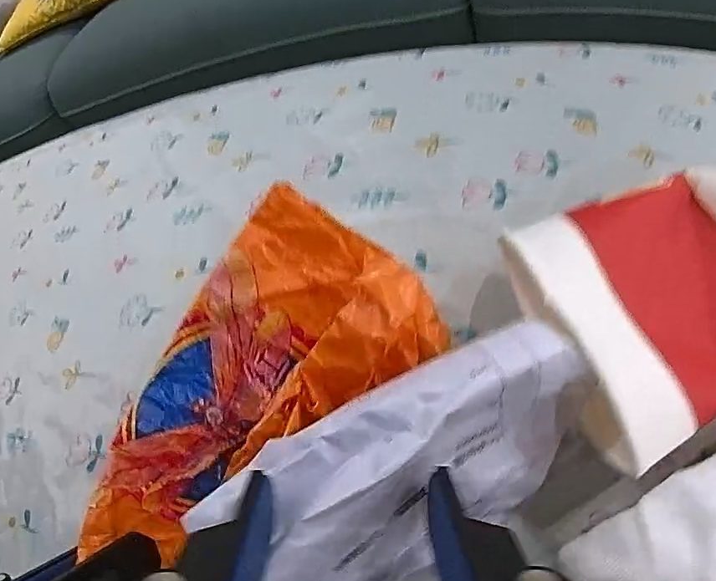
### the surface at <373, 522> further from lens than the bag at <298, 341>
No.

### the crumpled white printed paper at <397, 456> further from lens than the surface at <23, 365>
No.

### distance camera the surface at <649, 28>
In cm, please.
52.7 centimeters.

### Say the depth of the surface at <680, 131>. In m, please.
0.200 meters.

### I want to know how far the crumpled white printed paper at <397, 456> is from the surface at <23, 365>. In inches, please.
8.3 inches.

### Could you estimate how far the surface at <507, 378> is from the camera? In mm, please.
117 millimeters.

